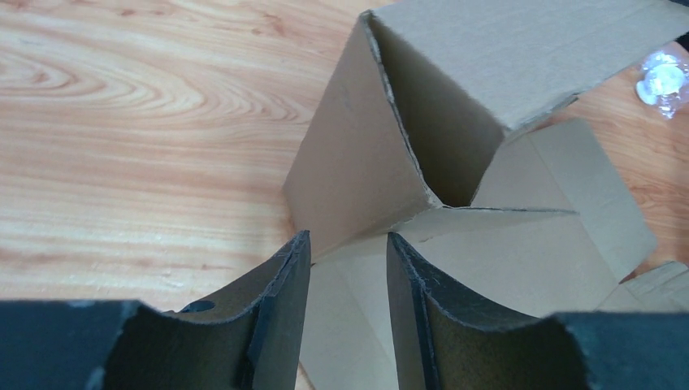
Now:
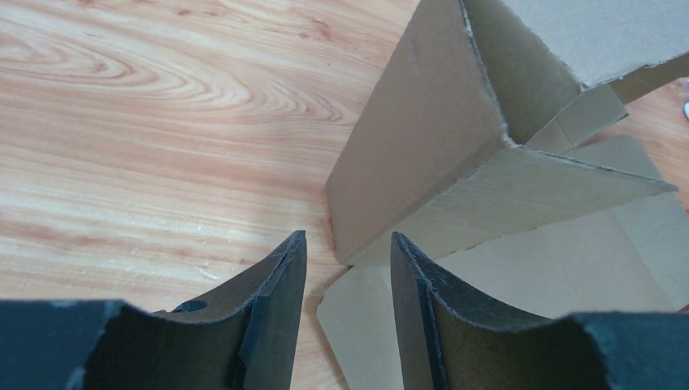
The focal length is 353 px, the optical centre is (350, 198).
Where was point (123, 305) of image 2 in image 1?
on the gripper
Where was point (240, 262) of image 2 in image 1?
[202, 267]
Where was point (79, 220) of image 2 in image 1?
[34, 238]
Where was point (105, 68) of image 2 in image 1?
[46, 78]
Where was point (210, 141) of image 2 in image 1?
[164, 149]
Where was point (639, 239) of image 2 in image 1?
[588, 217]
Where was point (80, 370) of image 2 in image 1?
on the gripper
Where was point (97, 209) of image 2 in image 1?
[53, 226]
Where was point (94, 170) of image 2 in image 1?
[45, 186]
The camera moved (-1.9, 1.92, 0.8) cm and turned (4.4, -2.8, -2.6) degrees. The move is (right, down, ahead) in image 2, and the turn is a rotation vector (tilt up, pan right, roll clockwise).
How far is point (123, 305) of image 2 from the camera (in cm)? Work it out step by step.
Same point in image 1: it moves with the camera, so can't triangulate
Depth by eye ~ 3.4 cm
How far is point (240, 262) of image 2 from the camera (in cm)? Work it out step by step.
Same point in image 1: (202, 267)
Lens distortion: small
Corrected for the turn = (202, 267) rotated by (-4.4, 2.8, 2.6) degrees = (216, 288)
Shift in y = 288 - 262 = 26 px
Pixels from centre = 288 - 198 = 90 px
Depth = (focal length * move down - pixels from centre * move ahead) / shift = (353 * 1.92 - 90 * 0.8) / 26 = (677.76 - 72) / 26 = 605.76 / 26 = 23.3 cm
